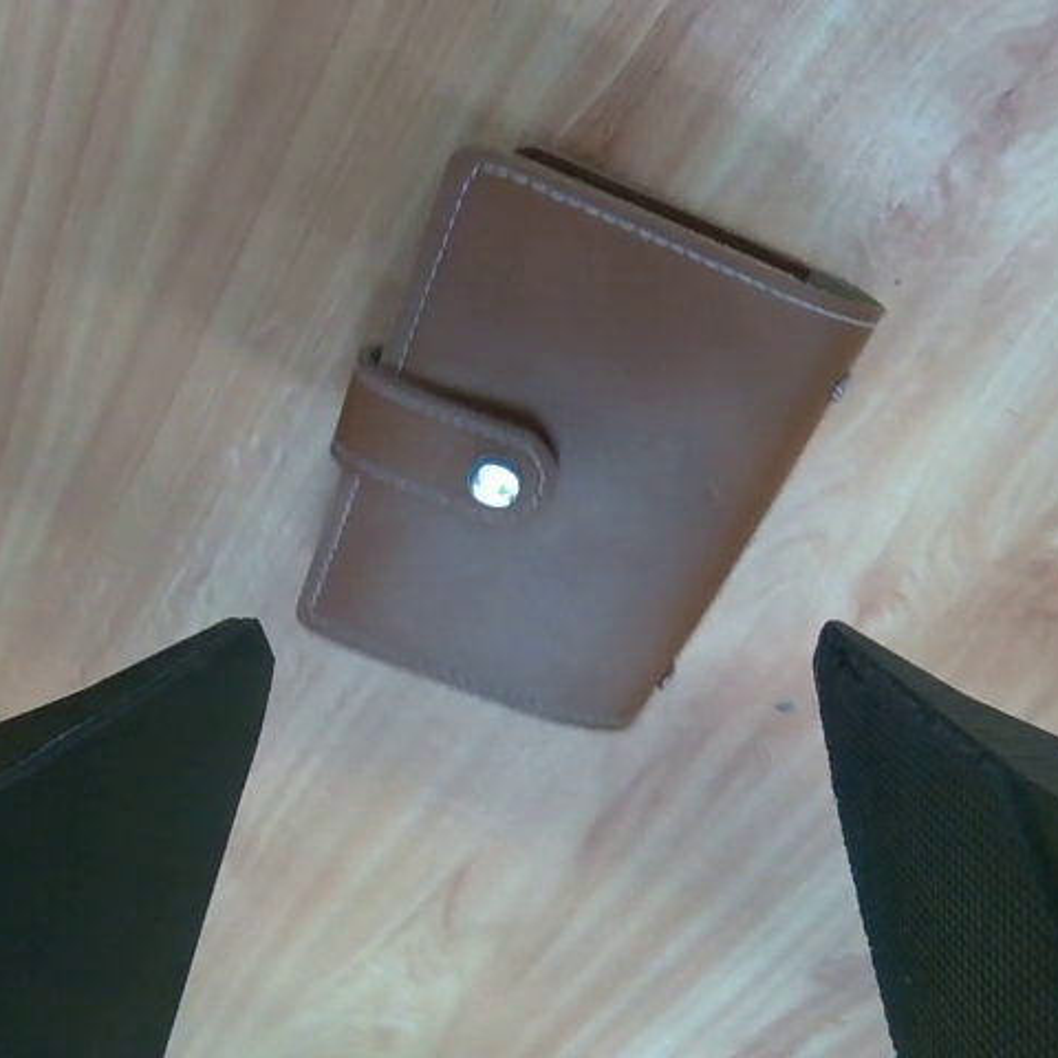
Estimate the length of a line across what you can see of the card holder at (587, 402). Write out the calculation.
Real span ≈ 8.0 cm
Opposite edges: (362, 357), (749, 535)
Apparent span = √((749 - 362)² + (535 - 357)²) = 426 px
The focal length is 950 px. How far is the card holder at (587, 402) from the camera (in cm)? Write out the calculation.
Depth = focal length · real span / apparent span = 950 · 8.0 / 426 = 17.8 cm
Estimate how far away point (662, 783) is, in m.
0.24
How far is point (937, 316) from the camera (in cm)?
17.7
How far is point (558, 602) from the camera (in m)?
0.19
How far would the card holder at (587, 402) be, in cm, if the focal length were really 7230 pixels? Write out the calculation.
Depth = focal length · real span / apparent span = 7230 · 8.0 / 426 = 135.8 cm
